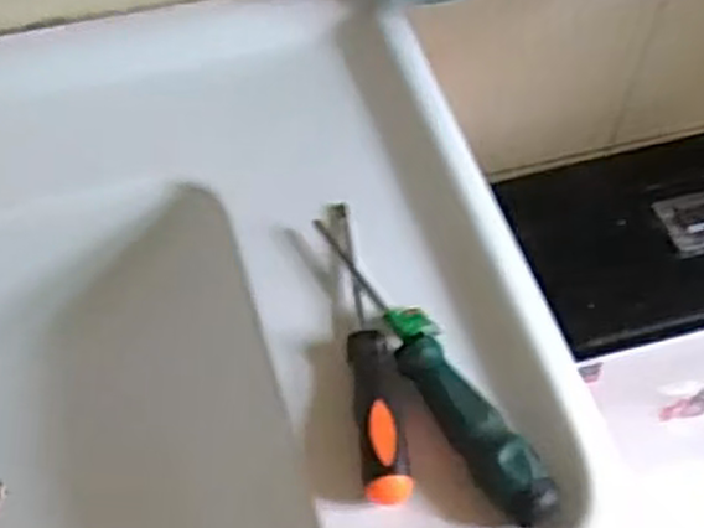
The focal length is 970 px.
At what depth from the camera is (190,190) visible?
1.960 ft

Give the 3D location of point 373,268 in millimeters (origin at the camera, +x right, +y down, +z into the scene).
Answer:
(12, 2, 555)

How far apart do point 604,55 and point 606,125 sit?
92mm

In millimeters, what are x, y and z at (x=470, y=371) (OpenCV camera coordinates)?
(63, 57, 520)

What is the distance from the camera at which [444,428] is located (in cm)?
49.8

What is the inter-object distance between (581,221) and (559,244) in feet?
0.102

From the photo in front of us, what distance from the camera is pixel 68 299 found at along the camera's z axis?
0.623m

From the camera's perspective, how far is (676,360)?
98.0 centimetres

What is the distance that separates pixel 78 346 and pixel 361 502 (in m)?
0.232

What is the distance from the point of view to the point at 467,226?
1.854 feet

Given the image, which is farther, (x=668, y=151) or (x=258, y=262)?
(x=668, y=151)

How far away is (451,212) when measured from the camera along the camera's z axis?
0.571 m

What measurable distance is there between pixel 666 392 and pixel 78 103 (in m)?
0.650

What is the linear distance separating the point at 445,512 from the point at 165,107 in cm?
30.3

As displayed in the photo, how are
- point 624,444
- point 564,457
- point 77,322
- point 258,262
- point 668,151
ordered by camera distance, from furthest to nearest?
point 624,444 → point 668,151 → point 77,322 → point 258,262 → point 564,457

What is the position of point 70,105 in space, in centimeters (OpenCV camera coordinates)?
(-17.6, -9.9, 60.1)

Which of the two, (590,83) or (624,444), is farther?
(624,444)

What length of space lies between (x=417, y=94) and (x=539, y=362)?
0.192m

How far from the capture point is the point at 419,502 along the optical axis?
1.586ft

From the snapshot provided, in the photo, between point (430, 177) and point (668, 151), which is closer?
point (430, 177)

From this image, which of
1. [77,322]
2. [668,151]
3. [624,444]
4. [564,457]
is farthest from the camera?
[624,444]

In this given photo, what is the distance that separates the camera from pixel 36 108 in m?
0.598

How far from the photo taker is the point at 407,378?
1.675ft
